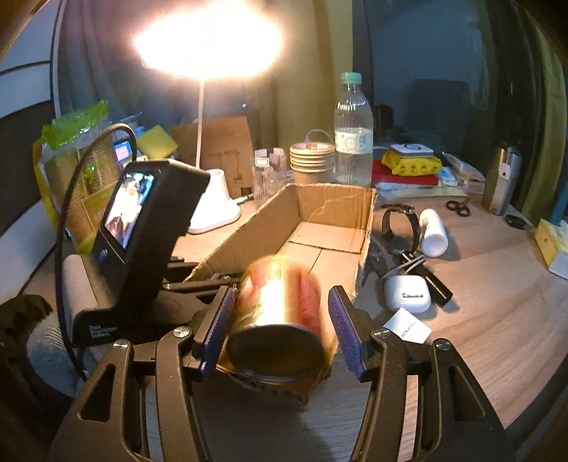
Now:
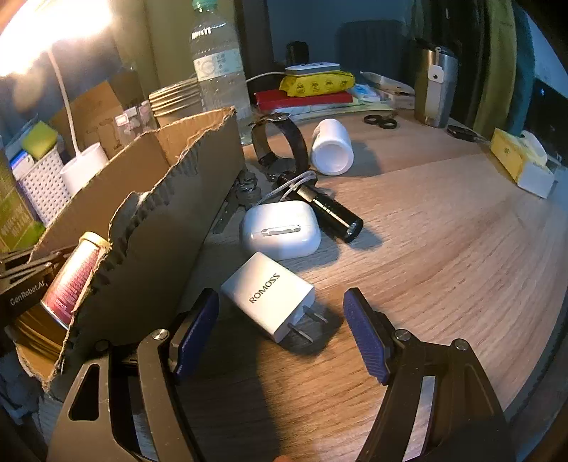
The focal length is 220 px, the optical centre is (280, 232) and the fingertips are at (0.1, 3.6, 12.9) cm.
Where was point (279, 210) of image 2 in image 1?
[409, 281]
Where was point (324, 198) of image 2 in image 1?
[433, 276]
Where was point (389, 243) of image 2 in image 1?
[462, 310]
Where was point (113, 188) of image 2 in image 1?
[264, 228]
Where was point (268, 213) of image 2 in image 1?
[403, 282]
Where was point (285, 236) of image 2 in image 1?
[414, 299]
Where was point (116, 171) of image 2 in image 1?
[268, 213]
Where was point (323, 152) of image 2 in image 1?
[430, 240]
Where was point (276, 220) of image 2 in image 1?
[408, 288]
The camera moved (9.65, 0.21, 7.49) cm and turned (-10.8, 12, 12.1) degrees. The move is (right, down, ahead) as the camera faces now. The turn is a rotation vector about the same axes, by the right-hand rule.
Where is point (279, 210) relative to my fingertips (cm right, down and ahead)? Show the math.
Same point in image 1: (409, 281)
Lens distortion: too large to triangulate
Estimated depth ≈ 15.2 cm
Right of the camera = (x − centre x) × depth ÷ focal length = (279 − 280) × 15.2 ÷ 220 = -0.1 cm
Down from the camera = (y − centre y) × depth ÷ focal length = (210 − 232) × 15.2 ÷ 220 = -1.5 cm
From the fingertips = (right, down, depth) − fingertips = (-0.1, -1.5, 15.2) − (0.1, 3.6, 12.9) = (-0.2, -5.1, 2.3) cm
Between the fingers? no
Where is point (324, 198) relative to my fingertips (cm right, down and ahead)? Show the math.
Same point in image 1: (433, 276)
Lens distortion: too large to triangulate
Estimated depth ≈ 16.2 cm
Right of the camera = (x − centre x) × depth ÷ focal length = (324 − 280) × 16.2 ÷ 220 = 3.2 cm
Down from the camera = (y − centre y) × depth ÷ focal length = (198 − 232) × 16.2 ÷ 220 = -2.5 cm
From the fingertips = (right, down, depth) − fingertips = (3.2, -2.5, 16.2) − (0.1, 3.6, 12.9) = (3.1, -6.1, 3.3) cm
Between the fingers? no
